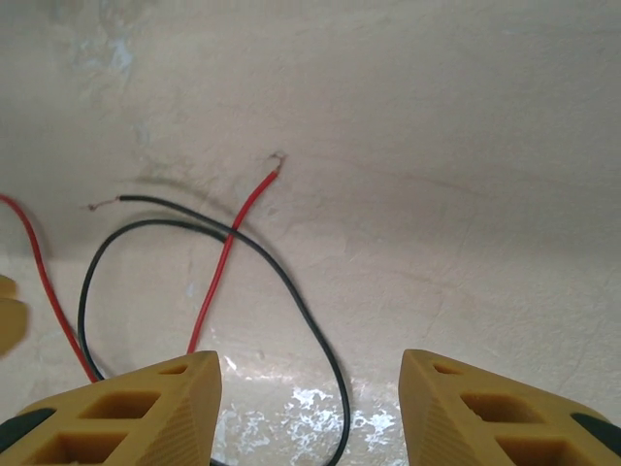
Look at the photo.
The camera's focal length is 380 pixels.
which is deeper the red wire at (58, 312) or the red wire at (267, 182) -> the red wire at (58, 312)
